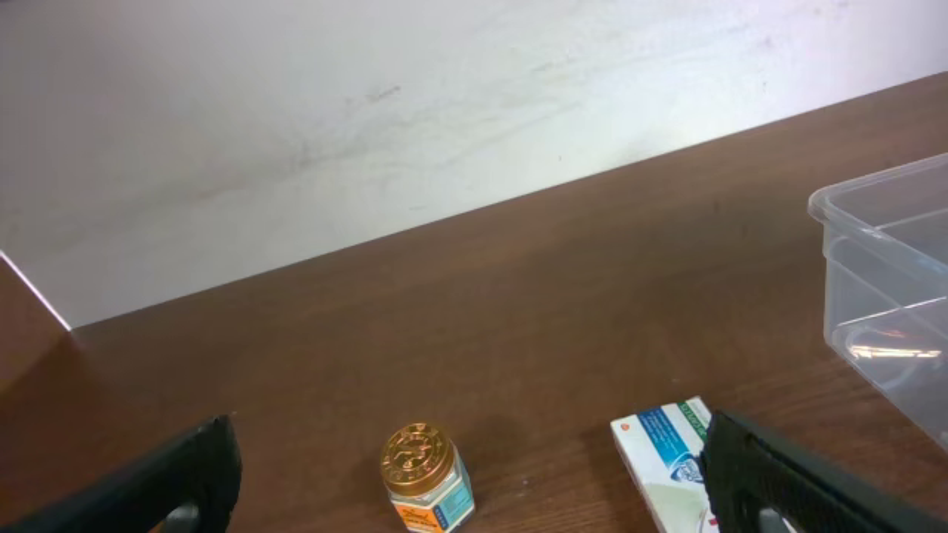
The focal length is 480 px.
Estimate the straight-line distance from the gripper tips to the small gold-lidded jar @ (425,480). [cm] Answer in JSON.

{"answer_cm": 16}

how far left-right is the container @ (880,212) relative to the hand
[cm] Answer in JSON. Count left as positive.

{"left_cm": -23}

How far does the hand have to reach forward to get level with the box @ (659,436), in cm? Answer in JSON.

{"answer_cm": 11}

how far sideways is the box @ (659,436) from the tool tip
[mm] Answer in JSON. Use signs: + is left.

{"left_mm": -95}

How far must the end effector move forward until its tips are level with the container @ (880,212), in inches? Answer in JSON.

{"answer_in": 7}

